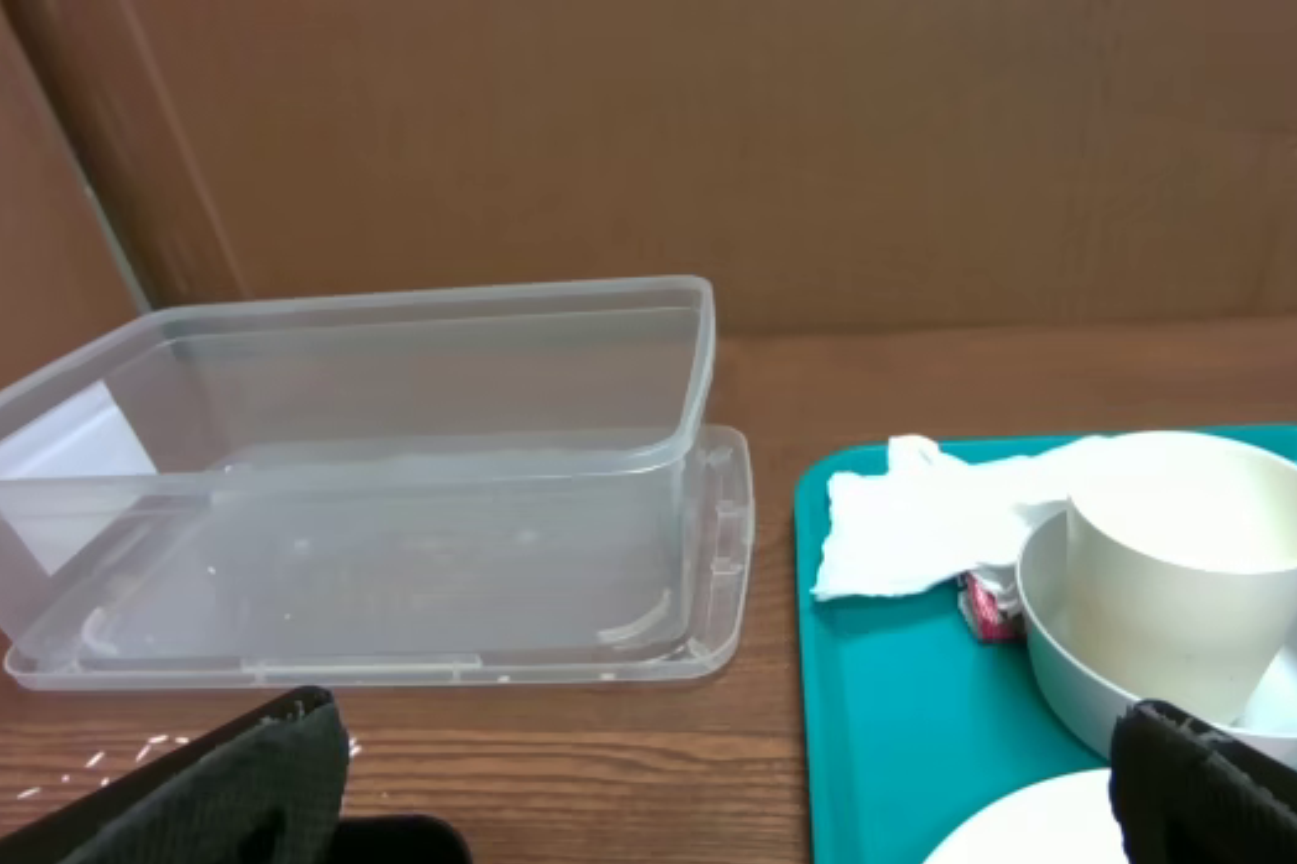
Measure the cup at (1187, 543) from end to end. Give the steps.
Real span ≈ 8.9 cm
Edges: (1112, 678), (1244, 443)
Span in the image = √((1244 - 1112)² + (678 - 443)²) = 270 px
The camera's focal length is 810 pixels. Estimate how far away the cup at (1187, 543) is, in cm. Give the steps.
Depth = focal length · real span / span in the image = 810 · 8.9 / 270 = 26.7 cm
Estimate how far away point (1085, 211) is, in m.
0.56
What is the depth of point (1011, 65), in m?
0.51
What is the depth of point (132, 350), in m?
0.41
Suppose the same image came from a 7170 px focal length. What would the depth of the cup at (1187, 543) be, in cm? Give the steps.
Depth = focal length · real span / span in the image = 7170 · 8.9 / 270 = 236.3 cm
